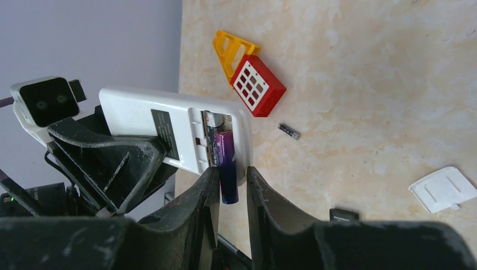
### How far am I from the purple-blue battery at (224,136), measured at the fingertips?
approx. 23 millimeters

